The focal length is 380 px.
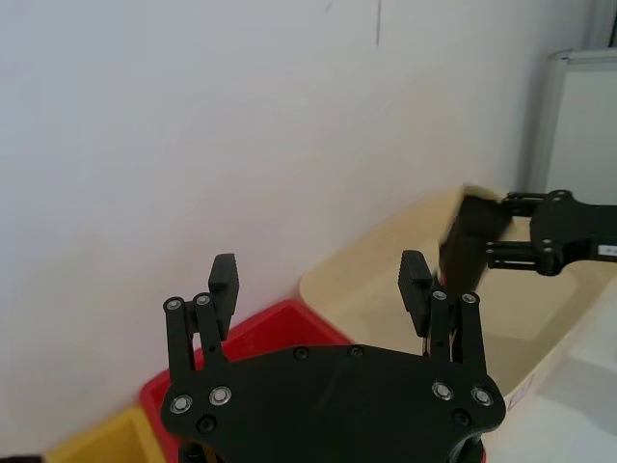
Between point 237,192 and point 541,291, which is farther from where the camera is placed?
point 541,291

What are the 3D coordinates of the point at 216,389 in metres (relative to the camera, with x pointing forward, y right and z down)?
(0.107, -0.026, 0.044)

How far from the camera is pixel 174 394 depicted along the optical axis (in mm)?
106

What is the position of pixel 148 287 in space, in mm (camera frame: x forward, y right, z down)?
(327, -137, 48)

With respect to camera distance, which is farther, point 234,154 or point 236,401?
point 234,154

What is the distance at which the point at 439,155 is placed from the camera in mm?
557

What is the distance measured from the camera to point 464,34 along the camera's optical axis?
496 mm

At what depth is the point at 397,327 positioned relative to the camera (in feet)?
1.596

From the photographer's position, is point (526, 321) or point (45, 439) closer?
point (45, 439)

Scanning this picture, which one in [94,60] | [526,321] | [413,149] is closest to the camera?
[94,60]

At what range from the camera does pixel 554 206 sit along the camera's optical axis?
1.004ft

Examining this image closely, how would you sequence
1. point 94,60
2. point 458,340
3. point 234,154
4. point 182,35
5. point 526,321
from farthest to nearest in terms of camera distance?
1. point 526,321
2. point 234,154
3. point 182,35
4. point 94,60
5. point 458,340

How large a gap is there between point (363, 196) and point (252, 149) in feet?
0.591

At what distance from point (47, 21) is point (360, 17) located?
27.4 centimetres

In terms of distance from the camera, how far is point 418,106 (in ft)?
1.602

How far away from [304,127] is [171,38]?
0.150 metres

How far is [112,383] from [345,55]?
1.239 feet

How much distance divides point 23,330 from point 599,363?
0.552 m

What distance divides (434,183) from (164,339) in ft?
1.417

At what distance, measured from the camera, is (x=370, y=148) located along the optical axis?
45.8 centimetres

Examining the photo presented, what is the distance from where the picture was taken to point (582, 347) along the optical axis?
1.423 feet

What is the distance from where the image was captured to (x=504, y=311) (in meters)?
0.475

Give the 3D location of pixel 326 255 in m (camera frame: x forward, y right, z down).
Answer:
(0.476, 0.024, 0.028)
